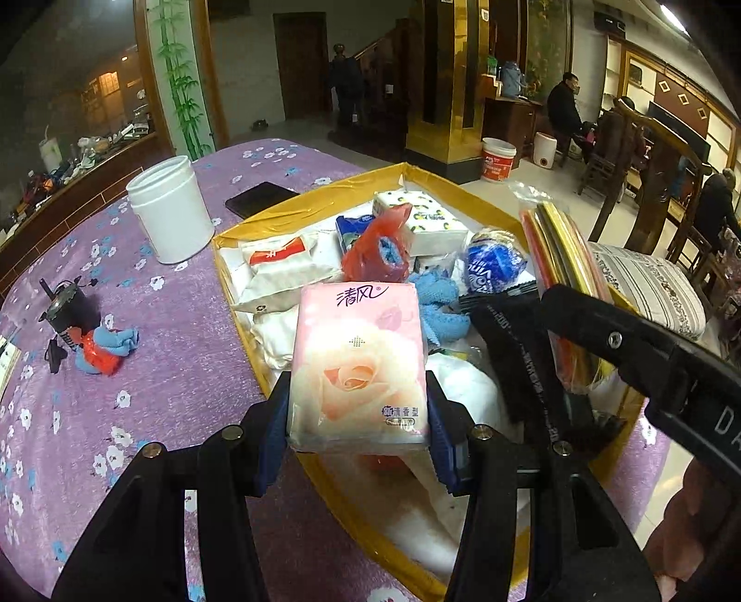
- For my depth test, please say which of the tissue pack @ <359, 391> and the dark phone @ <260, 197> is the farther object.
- The dark phone
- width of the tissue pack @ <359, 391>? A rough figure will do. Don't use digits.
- Forty-eight millimetres
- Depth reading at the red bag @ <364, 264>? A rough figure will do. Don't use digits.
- One hundred fifty-four millimetres
